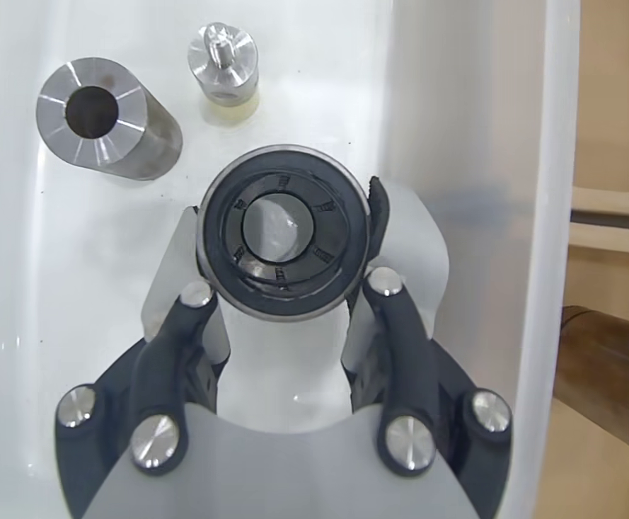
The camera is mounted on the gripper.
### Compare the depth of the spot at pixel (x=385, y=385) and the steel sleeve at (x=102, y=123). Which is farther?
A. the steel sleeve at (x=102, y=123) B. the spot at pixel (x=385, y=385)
A. the steel sleeve at (x=102, y=123)

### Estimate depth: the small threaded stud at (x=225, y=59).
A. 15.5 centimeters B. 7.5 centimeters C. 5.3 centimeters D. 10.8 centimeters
D. 10.8 centimeters

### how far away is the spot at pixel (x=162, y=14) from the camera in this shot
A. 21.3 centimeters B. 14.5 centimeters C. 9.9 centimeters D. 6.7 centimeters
B. 14.5 centimeters

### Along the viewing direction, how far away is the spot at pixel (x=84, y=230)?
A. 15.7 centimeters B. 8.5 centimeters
A. 15.7 centimeters

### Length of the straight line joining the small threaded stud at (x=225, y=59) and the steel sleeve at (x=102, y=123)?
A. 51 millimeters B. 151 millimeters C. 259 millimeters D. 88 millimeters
A. 51 millimeters

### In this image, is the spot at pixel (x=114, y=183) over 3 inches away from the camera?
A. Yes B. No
A. Yes

